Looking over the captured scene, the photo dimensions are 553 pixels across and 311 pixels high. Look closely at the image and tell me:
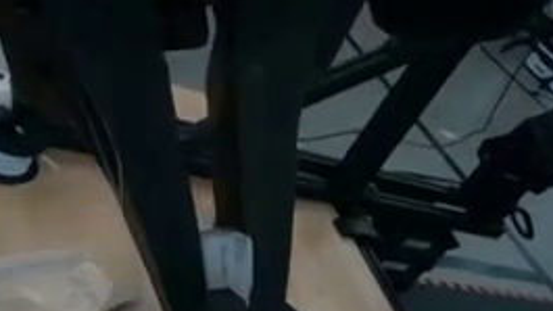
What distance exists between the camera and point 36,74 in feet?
0.463

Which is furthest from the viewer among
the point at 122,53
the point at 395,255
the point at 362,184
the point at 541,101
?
the point at 541,101

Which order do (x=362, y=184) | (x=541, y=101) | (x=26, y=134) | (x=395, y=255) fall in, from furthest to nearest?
(x=541, y=101)
(x=395, y=255)
(x=362, y=184)
(x=26, y=134)

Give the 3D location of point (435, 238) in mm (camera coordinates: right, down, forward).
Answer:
(203, 110, 909)

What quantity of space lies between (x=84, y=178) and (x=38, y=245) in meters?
0.109

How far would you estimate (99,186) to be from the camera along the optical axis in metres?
0.619

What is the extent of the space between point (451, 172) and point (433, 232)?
2326mm

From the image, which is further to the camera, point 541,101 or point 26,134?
point 541,101

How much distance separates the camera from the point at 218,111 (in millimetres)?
139

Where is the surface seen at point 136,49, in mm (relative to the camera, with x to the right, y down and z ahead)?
(-27, -20, 126)

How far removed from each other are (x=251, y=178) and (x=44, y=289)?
408 millimetres

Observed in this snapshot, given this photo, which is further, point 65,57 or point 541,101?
point 541,101

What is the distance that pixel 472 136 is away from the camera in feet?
11.956

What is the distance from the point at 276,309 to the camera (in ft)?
0.318

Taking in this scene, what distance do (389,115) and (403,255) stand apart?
224 mm

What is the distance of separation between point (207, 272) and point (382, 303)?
61.1 centimetres

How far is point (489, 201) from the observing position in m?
0.933

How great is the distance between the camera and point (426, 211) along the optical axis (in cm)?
88.6

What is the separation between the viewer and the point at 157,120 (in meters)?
0.124

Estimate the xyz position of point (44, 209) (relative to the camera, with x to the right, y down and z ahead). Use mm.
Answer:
(-198, 46, 556)

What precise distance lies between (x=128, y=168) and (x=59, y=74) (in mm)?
28

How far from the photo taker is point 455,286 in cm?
230.2
